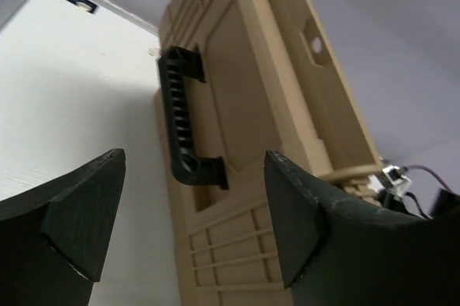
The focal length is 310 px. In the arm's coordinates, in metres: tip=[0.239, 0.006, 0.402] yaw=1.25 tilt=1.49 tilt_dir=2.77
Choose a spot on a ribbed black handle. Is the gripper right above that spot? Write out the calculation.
Ribbed black handle: pixel (180, 63)
Spot straight below the gripper: (56, 264)
Offset right in the picture: about 0.029 m
Offset up in the picture: about 0.150 m
Picture right, in the arm's axes = (cos(yaw), sin(yaw)) = (cos(1.25), sin(1.25)) = (0.315, 0.949)
Picture up, in the arm's axes = (-sin(yaw), cos(yaw)) = (-0.949, 0.315)
Move = offset right * picture right + offset up * picture up = 0.029 * (0.315, 0.949) + 0.150 * (-0.949, 0.315) = (-0.133, 0.075) m
Target = tip + move = (0.239, 0.006) + (-0.133, 0.075) = (0.106, 0.081) m
Length of the move = sqrt((-0.133)^2 + 0.075^2) = 0.153 m
Lined up (within 0.02 m)? 0.153 >= 0.02, so no
